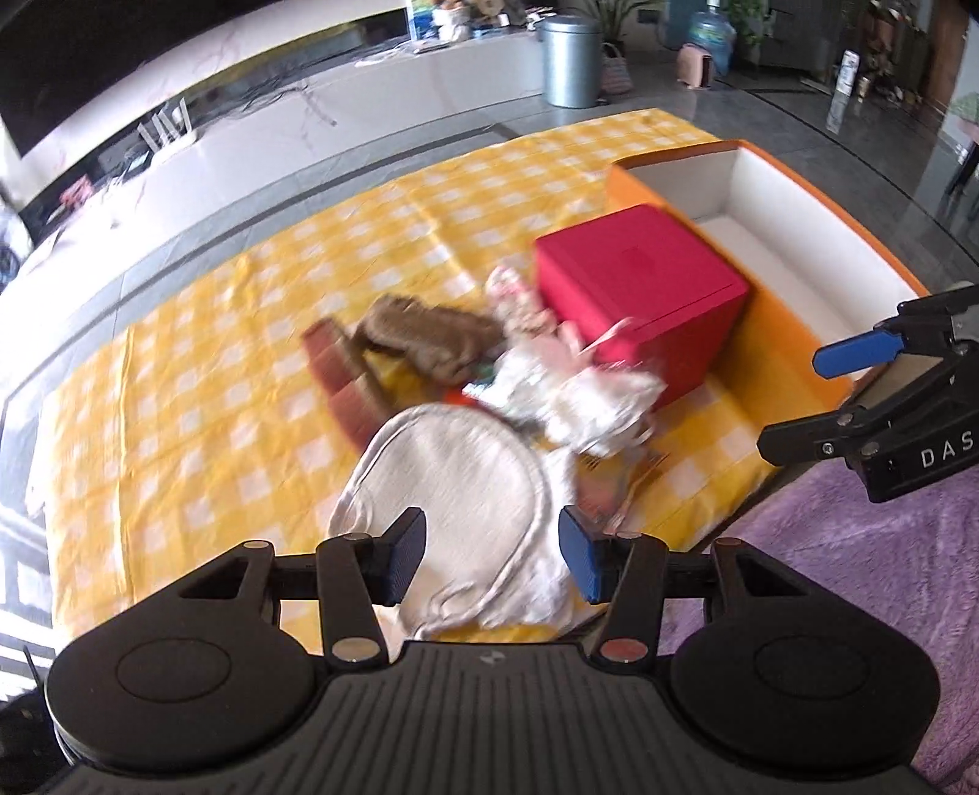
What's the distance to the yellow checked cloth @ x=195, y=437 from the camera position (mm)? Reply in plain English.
Looking through the camera, the yellow checked cloth @ x=195, y=437 is about 383 mm away.
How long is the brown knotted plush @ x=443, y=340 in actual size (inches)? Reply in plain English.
The longest visible dimension of the brown knotted plush @ x=443, y=340 is 3.7 in.
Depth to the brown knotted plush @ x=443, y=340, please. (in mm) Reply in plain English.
In camera coordinates, the brown knotted plush @ x=443, y=340 has a depth of 313 mm.
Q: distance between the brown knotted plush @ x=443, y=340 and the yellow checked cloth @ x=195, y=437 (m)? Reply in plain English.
As the crow flies, the brown knotted plush @ x=443, y=340 to the yellow checked cloth @ x=195, y=437 is 0.280 m.
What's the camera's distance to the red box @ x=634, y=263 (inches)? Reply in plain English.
The camera sees the red box @ x=634, y=263 at a depth of 11.3 in.
